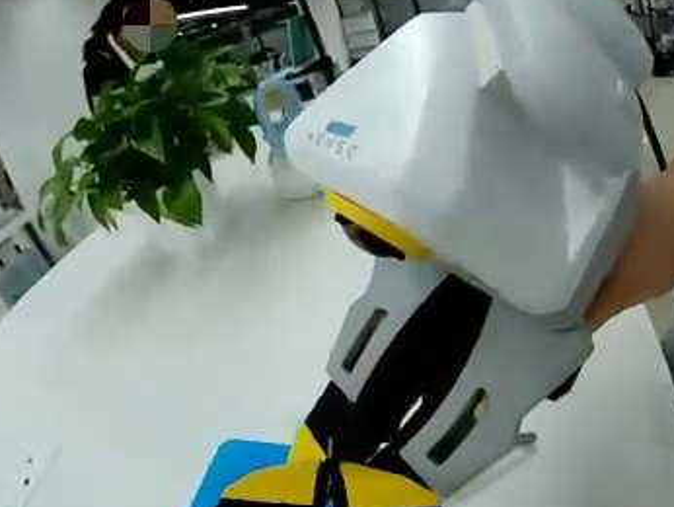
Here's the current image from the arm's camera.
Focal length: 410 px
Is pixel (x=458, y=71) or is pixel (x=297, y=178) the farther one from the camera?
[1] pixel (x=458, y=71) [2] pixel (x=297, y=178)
[2]
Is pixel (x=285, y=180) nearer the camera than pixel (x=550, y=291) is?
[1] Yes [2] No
[2]
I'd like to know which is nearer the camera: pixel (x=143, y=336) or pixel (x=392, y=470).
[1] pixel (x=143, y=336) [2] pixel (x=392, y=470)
[2]
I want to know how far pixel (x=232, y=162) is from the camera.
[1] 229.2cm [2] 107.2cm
[2]
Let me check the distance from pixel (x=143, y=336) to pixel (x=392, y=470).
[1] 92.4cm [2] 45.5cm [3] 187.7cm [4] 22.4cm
[2]
